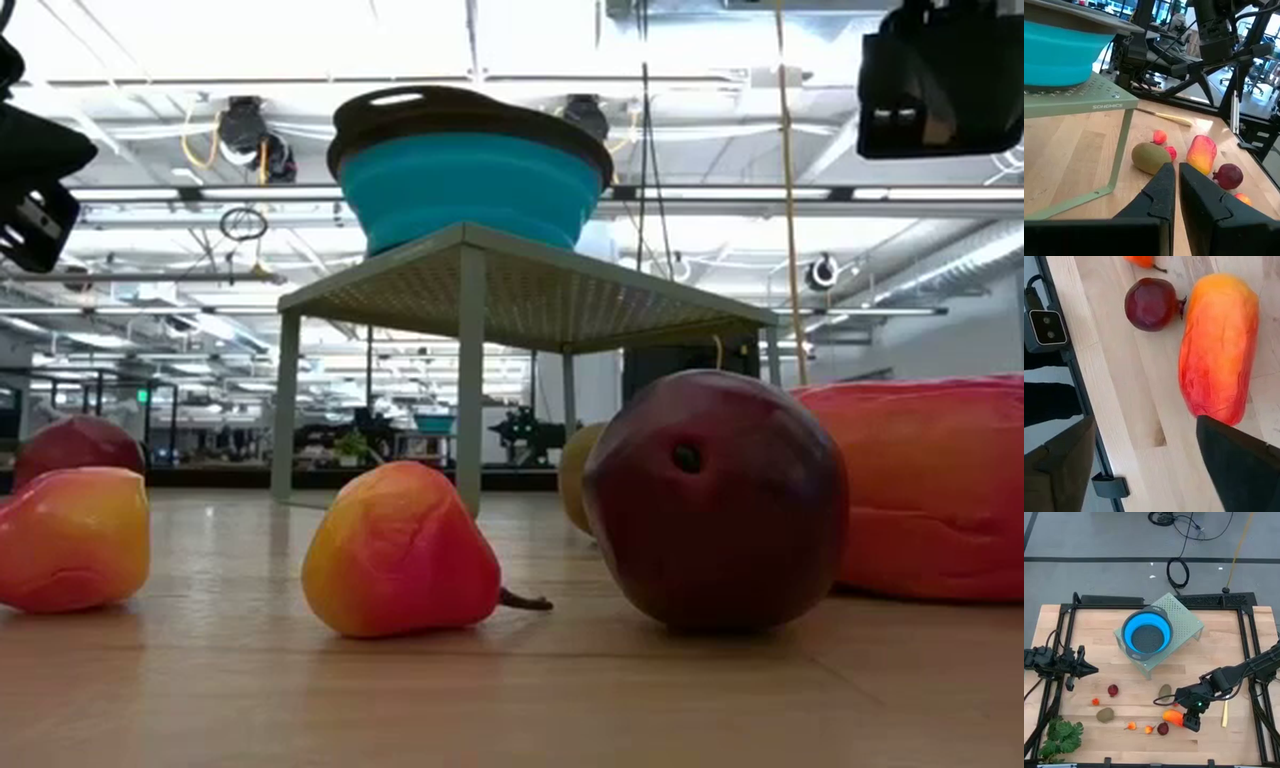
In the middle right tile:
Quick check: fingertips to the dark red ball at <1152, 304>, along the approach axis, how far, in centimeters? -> 10.7
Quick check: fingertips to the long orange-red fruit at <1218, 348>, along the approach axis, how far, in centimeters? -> 6.3
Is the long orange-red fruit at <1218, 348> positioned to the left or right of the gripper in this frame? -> right
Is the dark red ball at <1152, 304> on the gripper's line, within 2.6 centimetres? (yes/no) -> no
